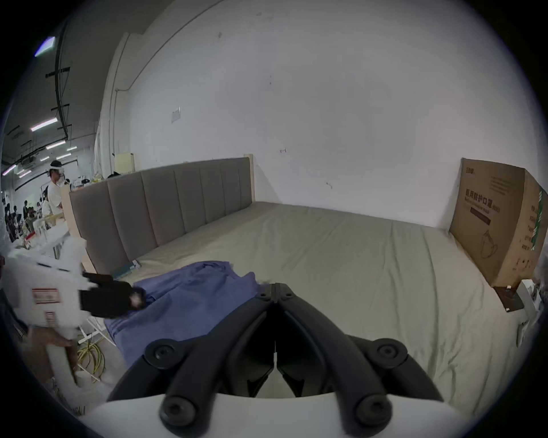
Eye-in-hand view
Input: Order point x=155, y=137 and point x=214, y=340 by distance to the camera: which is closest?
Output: Point x=214, y=340
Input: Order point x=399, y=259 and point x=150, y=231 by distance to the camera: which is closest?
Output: Point x=399, y=259
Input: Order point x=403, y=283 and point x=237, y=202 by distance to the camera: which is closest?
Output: Point x=403, y=283
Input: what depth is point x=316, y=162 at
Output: 992 mm
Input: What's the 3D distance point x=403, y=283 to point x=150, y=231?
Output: 974 mm
